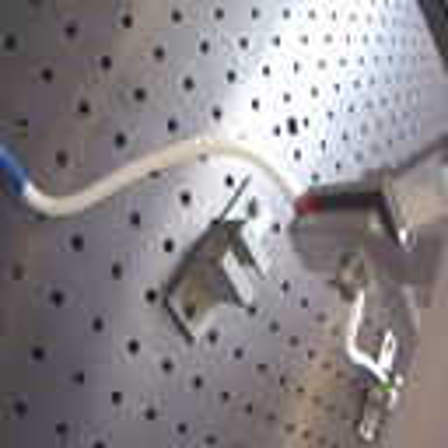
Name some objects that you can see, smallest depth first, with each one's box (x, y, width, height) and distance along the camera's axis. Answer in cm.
grey metal bracket: [168, 178, 105, 162], 22.2 cm
grey metal bracket: [357, 329, 42, 112], 34.6 cm

